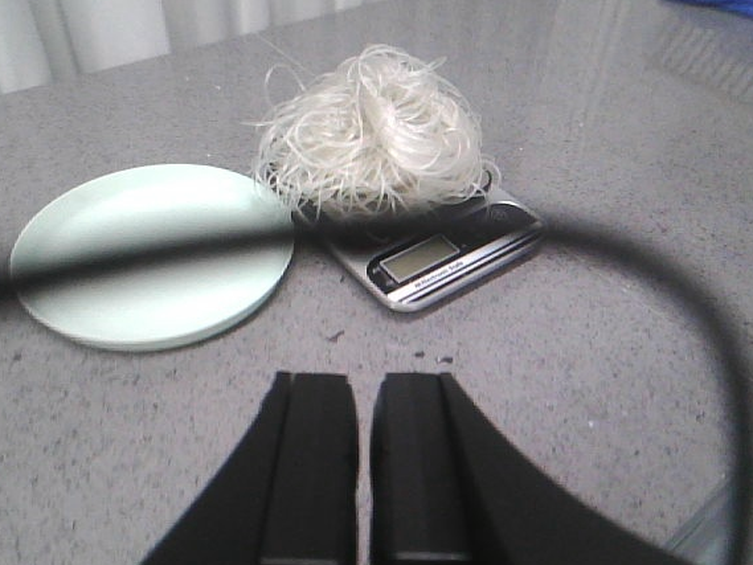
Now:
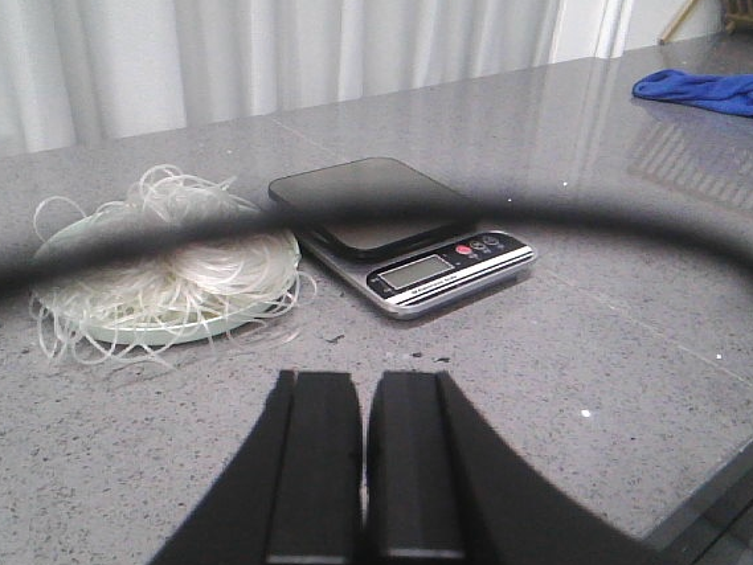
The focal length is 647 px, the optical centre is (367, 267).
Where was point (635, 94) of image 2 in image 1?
out of view
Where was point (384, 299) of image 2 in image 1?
[385, 295]
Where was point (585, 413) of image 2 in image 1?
[590, 423]
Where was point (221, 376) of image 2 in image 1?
[218, 384]
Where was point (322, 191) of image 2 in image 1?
hidden
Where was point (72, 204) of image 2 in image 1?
[52, 164]
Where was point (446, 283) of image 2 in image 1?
[451, 273]
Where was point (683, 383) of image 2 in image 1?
[692, 384]
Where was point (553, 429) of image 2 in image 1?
[557, 443]
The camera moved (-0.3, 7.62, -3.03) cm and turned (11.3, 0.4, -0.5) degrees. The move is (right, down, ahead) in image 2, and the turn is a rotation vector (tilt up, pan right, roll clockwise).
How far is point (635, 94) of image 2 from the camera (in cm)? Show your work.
In image 1: out of view, so can't triangulate
Depth ≈ 97.4 cm
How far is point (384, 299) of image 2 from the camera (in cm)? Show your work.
In image 1: (385, 295)
Lens distortion: small
Without the rotation = (385, 295) rotated by (-11.3, -0.4, 0.5) degrees = (380, 426)
Parallax in y = 426 − 299 = 127 px
Pixels from centre = 426 − 267 = 159 px
Depth = (focal length × move down − pixels from centre × move ahead) ÷ parallax = (647 × 7.62 − 159 × (-3.03)) ÷ 127 = (4930.14 − (-481.77)) ÷ 127 = 5411.91 ÷ 127 = 42.6 cm
